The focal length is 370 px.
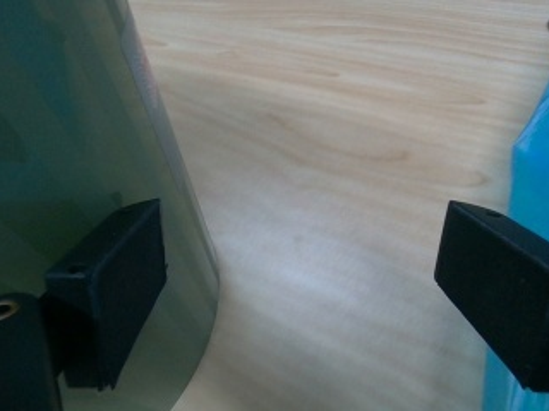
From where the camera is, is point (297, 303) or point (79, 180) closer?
point (79, 180)

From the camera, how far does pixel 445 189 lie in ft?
0.651

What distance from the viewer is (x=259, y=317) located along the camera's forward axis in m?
0.172

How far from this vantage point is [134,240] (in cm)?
7.9

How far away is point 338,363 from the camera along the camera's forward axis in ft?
0.506

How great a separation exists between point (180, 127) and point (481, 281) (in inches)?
9.03

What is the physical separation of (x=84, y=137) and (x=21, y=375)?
4.6 cm

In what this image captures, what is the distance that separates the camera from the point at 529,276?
70mm

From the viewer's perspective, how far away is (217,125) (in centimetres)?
26.2

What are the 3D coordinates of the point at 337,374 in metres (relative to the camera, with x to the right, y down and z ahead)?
(0.025, 0.069, 0.152)

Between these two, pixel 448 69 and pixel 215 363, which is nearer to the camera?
pixel 215 363

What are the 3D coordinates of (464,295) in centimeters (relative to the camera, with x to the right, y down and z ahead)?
(4.6, 2.2, 9.1)

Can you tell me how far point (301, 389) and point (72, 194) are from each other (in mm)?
119

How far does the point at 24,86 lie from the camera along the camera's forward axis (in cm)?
6.2

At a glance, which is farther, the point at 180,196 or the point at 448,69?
the point at 448,69

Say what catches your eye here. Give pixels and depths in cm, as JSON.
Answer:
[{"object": "bucket", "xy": [11, 129], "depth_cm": 7.4}]

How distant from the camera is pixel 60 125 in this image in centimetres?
7.2

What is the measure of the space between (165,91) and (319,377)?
0.810 ft
